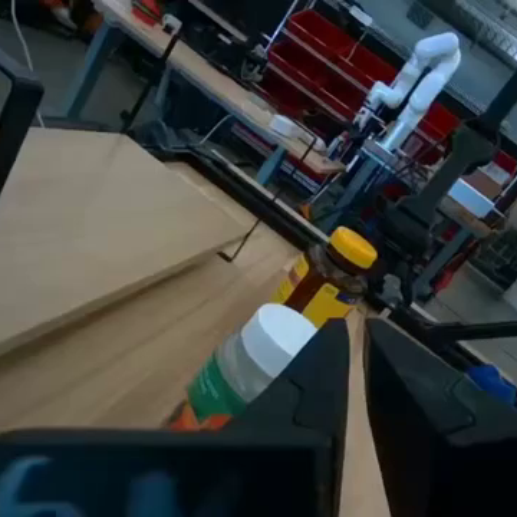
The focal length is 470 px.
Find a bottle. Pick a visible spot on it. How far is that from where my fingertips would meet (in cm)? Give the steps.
Where the fingertips would meet: at (360, 344), depth: about 11.0 cm
Bottle: at (322, 287), depth: about 42.9 cm
Forward = object depth - fingertip depth = 42.9 - 11.0 = 31.9 cm
Right of the fingertips: about -0.6 cm
Down from the fingertips: about 0.4 cm
Straight-line distance = sqrt(forward^2 + right^2 + down^2) = sqrt(31.9^2 + (-0.6)^2 + 0.4^2) = 31.9 cm
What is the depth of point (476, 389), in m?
0.071
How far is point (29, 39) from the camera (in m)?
3.680
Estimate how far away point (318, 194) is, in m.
2.723
